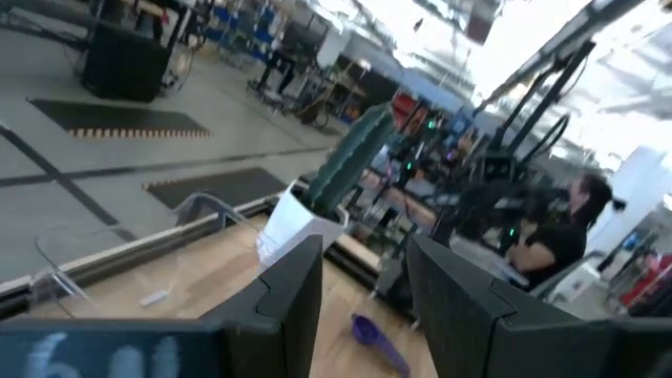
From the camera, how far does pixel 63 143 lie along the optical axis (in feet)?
7.197

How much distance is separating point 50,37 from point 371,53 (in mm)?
3736

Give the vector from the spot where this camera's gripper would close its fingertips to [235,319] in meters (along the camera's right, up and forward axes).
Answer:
(-0.027, -0.002, -0.053)

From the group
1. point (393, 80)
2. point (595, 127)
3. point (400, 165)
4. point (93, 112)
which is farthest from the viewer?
point (393, 80)

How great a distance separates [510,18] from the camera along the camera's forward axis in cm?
428.0

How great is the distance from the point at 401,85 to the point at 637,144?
3.009m

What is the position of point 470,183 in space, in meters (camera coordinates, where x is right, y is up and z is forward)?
(0.189, 0.013, 0.483)

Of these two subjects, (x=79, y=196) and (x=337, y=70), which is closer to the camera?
(x=79, y=196)

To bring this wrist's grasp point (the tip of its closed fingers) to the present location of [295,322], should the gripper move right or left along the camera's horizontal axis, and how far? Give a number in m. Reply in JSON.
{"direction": "left", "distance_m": 0.018}

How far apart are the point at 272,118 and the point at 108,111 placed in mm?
2724

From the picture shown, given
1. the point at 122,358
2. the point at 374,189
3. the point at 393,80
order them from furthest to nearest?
the point at 393,80 > the point at 374,189 > the point at 122,358

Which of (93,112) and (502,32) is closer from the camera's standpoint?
(93,112)

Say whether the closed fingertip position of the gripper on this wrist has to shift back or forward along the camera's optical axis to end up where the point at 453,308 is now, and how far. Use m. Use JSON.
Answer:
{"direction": "back", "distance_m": 0.035}

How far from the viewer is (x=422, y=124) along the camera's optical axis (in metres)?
2.246

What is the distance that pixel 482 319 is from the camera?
0.063 m

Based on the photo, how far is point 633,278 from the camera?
4.259 meters

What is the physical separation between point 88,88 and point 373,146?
3.539m

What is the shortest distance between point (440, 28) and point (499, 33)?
769 millimetres

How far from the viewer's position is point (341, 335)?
577 millimetres

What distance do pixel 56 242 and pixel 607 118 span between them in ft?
17.656

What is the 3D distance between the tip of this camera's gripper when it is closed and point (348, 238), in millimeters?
797

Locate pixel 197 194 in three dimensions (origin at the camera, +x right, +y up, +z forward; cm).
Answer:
(-25.2, -0.4, 61.1)

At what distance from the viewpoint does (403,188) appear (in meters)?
1.919

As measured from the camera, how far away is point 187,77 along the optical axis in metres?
5.026

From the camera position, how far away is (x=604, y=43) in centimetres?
391.8

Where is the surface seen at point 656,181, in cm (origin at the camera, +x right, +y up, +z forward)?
(341.6, 11.9, 360.6)

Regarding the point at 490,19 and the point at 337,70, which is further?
the point at 337,70
